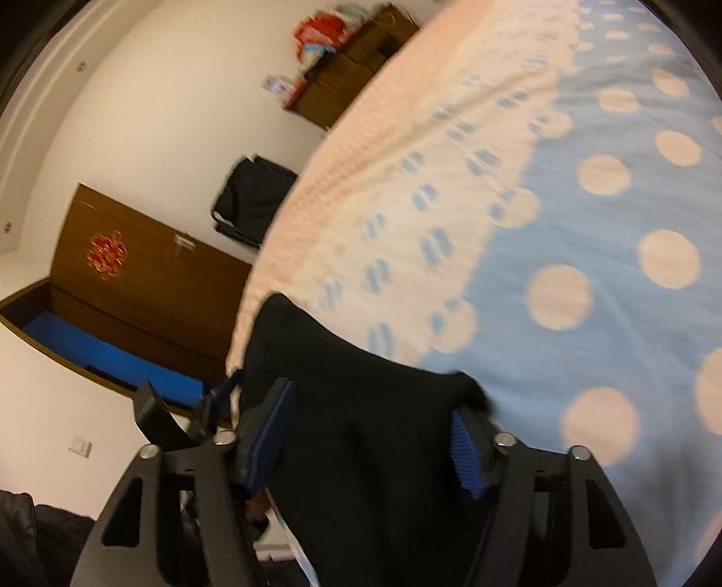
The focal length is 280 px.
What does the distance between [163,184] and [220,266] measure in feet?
2.607

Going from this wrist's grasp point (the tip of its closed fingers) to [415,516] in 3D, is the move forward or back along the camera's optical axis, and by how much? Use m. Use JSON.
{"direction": "back", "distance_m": 0.025}

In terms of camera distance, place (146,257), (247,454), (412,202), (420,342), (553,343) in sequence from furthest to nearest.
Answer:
(146,257)
(412,202)
(420,342)
(553,343)
(247,454)

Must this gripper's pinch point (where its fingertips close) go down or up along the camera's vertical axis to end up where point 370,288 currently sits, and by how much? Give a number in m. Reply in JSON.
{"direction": "up", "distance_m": 0.054}

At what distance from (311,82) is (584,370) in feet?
5.843

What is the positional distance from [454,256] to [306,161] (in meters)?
2.038

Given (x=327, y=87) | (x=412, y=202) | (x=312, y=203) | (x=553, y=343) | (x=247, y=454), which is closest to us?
(x=247, y=454)

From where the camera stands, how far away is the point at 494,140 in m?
0.153

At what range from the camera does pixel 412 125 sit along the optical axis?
0.258m

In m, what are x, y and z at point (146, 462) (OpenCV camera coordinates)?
(-0.064, 0.045, 0.054)

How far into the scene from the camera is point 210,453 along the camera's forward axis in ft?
0.212

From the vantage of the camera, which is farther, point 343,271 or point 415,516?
point 343,271

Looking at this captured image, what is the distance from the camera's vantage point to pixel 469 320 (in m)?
0.134

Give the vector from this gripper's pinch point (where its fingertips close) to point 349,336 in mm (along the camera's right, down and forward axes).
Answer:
(-11, -17, 85)

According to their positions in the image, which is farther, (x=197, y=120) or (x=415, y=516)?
(x=197, y=120)

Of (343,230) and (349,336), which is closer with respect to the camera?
(349,336)

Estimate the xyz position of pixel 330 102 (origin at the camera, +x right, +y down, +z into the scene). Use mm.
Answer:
(-197, -1270, 1332)

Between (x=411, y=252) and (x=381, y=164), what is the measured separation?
0.487 ft

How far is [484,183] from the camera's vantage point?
0.500ft

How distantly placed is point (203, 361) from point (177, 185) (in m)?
1.338

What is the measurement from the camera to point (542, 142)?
0.394ft

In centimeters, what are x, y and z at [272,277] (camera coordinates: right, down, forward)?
(-14.5, -5.6, 43.2)

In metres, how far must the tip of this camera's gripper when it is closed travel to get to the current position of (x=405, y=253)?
0.105

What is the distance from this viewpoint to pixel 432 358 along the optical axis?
0.145 metres

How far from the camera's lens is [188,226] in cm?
166.1

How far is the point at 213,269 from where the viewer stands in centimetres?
168.8

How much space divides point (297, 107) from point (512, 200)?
198.2cm
